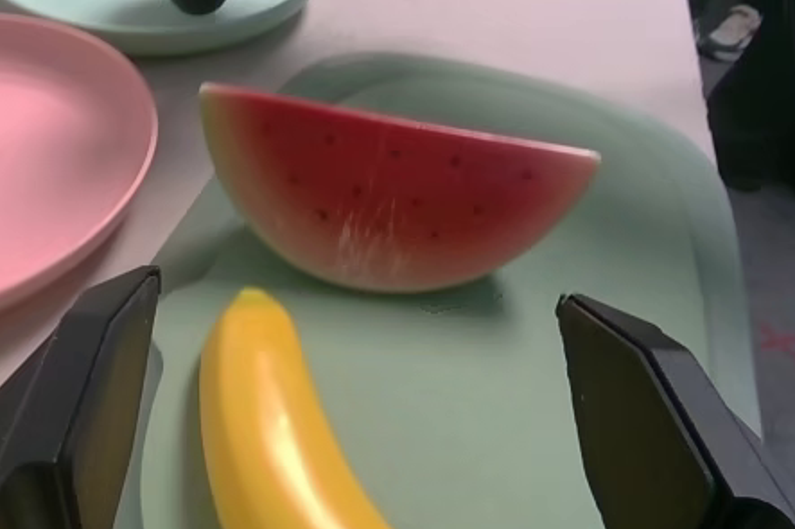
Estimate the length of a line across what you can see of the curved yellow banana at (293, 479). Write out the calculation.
Real size ≈ 3.6 cm
Edges: (221, 524), (340, 451)
Size in the image = √((340 − 221)² + (524 − 451)²) = 140 px
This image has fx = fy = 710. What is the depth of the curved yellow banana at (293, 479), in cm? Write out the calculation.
Distance = focal length × real size / size in the image = 710 × 3.6 / 140 = 18.3 cm
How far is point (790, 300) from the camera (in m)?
1.23
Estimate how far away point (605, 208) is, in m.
0.31
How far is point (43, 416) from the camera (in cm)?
8.4
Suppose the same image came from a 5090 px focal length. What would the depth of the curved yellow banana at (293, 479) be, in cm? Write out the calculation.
Distance = focal length × real size / size in the image = 5090 × 3.6 / 140 = 130.9 cm
